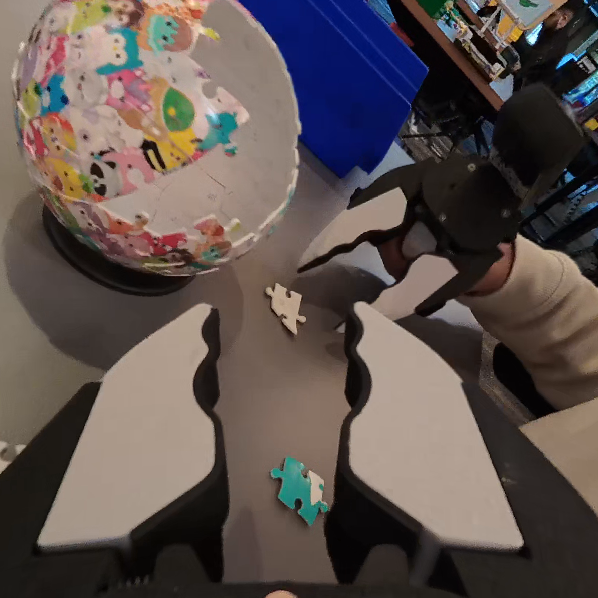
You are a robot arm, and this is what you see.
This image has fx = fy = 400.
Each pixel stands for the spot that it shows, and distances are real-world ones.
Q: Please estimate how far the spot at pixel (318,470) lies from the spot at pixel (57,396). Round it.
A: Somewhere around 6 inches.
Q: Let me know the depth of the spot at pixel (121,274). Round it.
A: Its depth is about 9 inches.
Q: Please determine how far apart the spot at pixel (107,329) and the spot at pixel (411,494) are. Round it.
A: I'd say 7 inches.
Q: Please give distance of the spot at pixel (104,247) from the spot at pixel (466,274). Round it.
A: Around 9 inches, point to point.
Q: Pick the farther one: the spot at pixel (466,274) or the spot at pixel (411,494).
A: The more distant is the spot at pixel (466,274).
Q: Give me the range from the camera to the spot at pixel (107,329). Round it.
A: 8 inches or so.
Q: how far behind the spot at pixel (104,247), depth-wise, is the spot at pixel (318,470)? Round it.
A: My estimate is 2 inches.
